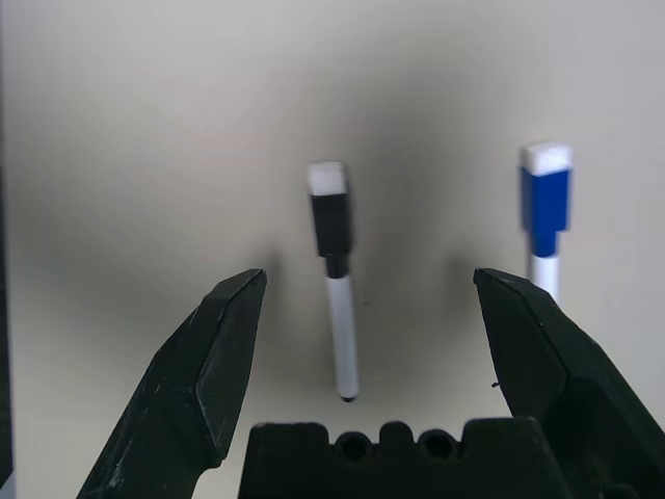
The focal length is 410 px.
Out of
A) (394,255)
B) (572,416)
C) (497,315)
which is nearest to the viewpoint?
(572,416)

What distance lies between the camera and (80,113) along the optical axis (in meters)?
0.129

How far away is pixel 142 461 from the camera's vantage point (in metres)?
0.066

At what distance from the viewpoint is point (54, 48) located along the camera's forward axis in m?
0.121

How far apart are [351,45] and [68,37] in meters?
0.083

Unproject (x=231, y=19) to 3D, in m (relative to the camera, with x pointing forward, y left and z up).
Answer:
(0.116, 0.027, 0.066)

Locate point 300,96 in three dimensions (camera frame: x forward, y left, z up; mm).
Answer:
(128, 8, 48)

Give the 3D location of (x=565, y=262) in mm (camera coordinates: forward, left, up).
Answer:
(164, -97, -5)

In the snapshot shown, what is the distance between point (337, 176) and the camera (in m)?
0.142

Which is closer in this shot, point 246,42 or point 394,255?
point 246,42

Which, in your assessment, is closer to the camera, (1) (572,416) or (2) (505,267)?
(1) (572,416)

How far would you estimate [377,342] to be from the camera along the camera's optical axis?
184mm

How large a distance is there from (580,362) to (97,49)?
150mm

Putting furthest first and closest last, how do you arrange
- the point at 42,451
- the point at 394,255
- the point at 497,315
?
1. the point at 42,451
2. the point at 394,255
3. the point at 497,315

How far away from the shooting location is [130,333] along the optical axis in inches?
6.99

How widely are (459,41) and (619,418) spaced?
0.105 m

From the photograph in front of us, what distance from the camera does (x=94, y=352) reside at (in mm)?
184

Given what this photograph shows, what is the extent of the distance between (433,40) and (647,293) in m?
0.144

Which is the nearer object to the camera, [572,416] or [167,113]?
[572,416]

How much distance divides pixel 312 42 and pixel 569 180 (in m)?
0.101

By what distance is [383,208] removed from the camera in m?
0.150

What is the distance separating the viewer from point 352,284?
0.167 m

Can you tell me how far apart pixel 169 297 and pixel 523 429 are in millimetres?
142
